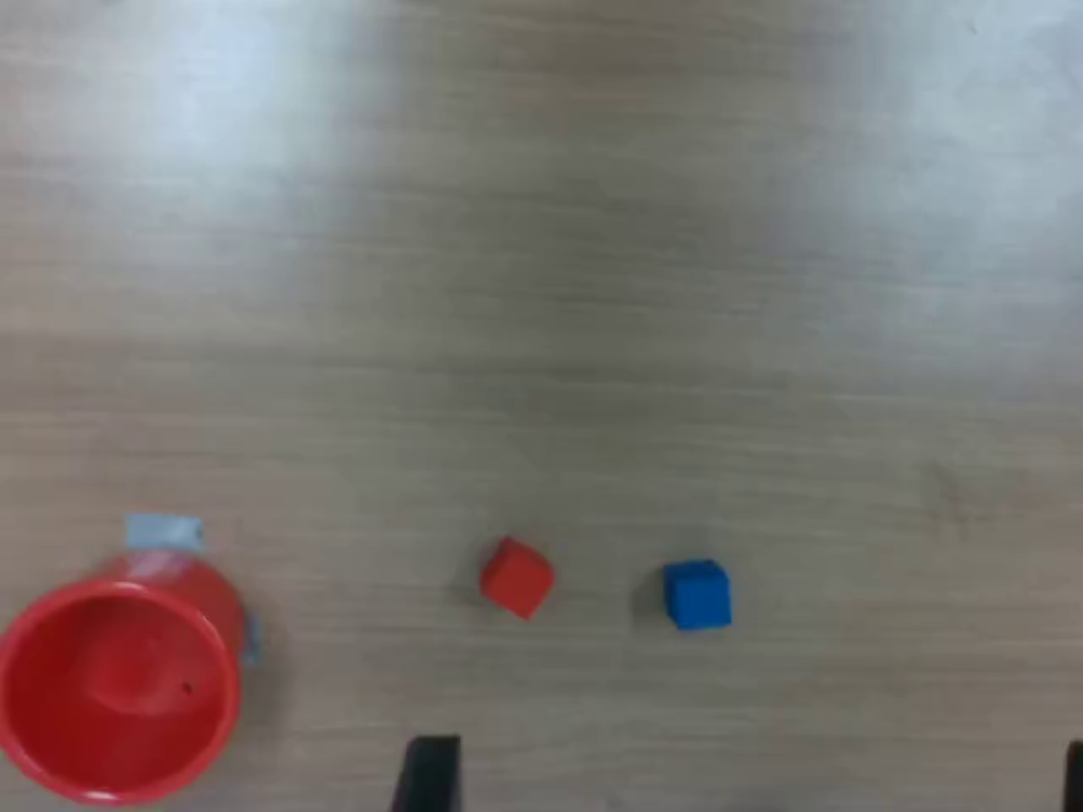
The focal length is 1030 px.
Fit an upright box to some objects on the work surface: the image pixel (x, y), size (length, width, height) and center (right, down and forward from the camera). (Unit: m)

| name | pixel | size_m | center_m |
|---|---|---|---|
| red cube | [516, 577] | [0.028, 0.028, 0.028] | [-0.012, 0.079, 0.491] |
| blue cube | [698, 598] | [0.029, 0.027, 0.026] | [0.074, 0.092, 0.506] |

